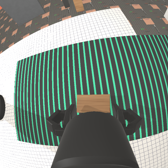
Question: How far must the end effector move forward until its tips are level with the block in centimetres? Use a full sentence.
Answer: The approach-axis offset between the TCP and the block is 1.2 centimetres.

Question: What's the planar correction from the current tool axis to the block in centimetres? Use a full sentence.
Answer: To point right at the block, I need to shift 0.1 centimetres to the left and 0.2 centimetres up.

